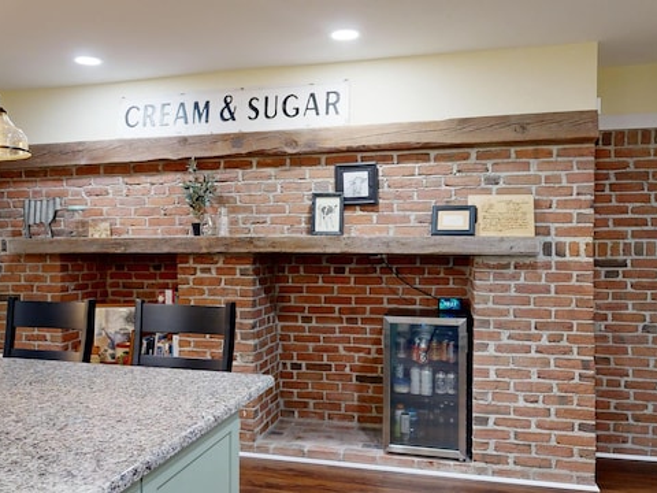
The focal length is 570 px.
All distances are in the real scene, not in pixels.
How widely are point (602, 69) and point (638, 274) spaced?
124 centimetres

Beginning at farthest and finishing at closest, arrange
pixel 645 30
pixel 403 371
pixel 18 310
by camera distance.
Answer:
1. pixel 403 371
2. pixel 645 30
3. pixel 18 310

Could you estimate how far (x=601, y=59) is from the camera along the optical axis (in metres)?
3.32

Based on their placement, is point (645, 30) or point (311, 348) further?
point (311, 348)

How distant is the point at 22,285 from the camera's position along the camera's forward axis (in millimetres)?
3810

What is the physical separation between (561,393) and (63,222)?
3197 mm

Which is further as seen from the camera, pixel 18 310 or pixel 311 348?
pixel 311 348

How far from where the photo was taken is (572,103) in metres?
3.04

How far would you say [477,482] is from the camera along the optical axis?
10.0ft

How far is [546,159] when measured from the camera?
121 inches

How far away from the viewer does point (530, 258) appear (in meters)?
3.06

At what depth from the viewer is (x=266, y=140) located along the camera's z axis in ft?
11.0

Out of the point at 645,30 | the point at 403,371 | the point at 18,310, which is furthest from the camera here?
the point at 403,371

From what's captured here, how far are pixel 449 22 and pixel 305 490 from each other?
2401mm

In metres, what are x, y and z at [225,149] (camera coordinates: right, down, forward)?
(-0.62, -0.58, 3.42)

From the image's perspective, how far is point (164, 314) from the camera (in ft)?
7.24

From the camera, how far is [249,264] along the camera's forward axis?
133 inches

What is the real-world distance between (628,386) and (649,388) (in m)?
0.11

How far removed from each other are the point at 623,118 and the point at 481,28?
48.8 inches

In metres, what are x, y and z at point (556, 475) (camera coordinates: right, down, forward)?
(1.18, 1.19, 3.05)

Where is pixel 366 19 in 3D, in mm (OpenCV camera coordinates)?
(171, -1041, 2652)

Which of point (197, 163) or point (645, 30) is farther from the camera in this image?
point (197, 163)

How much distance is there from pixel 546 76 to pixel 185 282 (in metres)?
2.36
